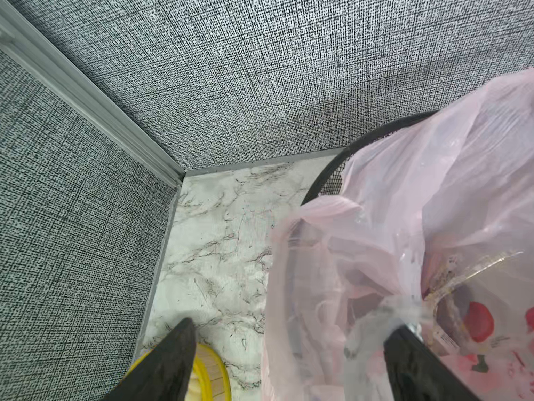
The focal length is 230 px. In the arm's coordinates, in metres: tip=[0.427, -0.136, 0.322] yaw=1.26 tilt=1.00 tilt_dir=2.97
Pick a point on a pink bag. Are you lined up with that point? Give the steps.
Pink bag: at (484, 186)
Spot straight below the gripper: (329, 334)
Error right in the image ≈ 0.147 m
Error up in the image ≈ 0.095 m
Image right, in the arm's axes = (cos(yaw), sin(yaw)) = (cos(1.26), sin(1.26)) = (0.306, 0.952)
Image up, in the arm's axes = (-sin(yaw), cos(yaw)) = (-0.952, 0.306)
Move = error right × image right + error up × image up = 0.147 × (0.306, 0.952) + 0.095 × (-0.952, 0.306) = (-0.045, 0.169) m
Target = tip + move = (0.427, -0.136) + (-0.045, 0.169) = (0.382, 0.033) m
Distance to move = √((-0.045)² + 0.169²) = 0.175 m
Lined up (within 0.02 m)? 0.175 ≥ 0.02, so no
